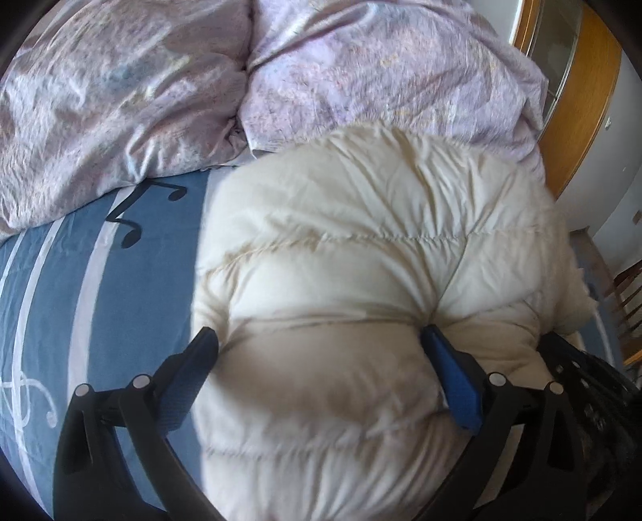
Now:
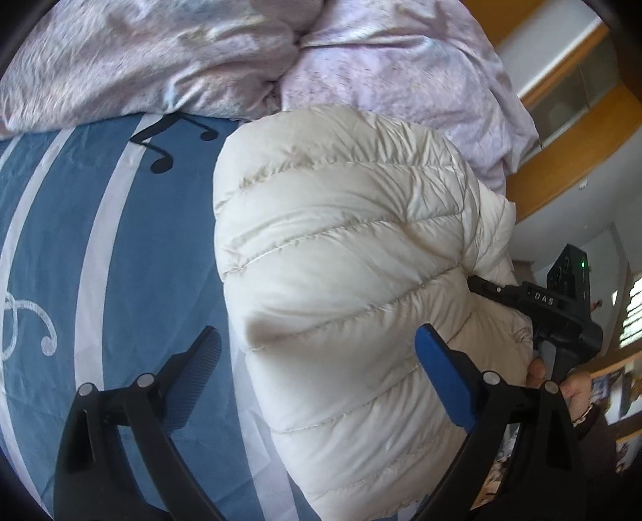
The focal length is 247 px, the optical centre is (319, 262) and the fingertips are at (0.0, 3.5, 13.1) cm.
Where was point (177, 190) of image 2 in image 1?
[144, 262]
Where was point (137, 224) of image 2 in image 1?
[110, 304]
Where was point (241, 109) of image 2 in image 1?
[202, 156]
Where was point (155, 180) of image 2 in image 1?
[125, 255]
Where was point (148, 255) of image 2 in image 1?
[121, 334]
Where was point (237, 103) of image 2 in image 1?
[195, 152]
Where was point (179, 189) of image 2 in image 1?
[146, 260]
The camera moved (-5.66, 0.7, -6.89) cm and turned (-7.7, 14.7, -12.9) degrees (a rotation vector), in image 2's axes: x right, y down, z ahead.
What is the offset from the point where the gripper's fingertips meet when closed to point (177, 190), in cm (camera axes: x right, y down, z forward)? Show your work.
Same point in image 1: (144, 262)
Lens distortion: too large to triangulate
Depth ≈ 20.3 cm
Right of the camera ≈ -13.8 cm
Down from the camera ≈ -6.9 cm
From the fingertips = (right, down, depth) − fingertips = (-13.8, -6.9, 20.3) − (0.0, 3.5, 13.1) = (-13.8, -10.4, 7.2) cm
If I closed now, would that point be between the fingertips? no
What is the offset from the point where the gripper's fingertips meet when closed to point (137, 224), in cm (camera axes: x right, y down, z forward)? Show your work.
Same point in image 1: (110, 304)
Lens distortion: too large to triangulate
Depth ≈ 17.3 cm
Right of the camera ≈ -16.2 cm
Down from the camera ≈ -3.3 cm
From the fingertips = (right, down, depth) − fingertips = (-16.2, -3.3, 17.3) − (0.0, 3.5, 13.1) = (-16.2, -6.8, 4.2) cm
If I closed now, would that point be between the fingertips? no
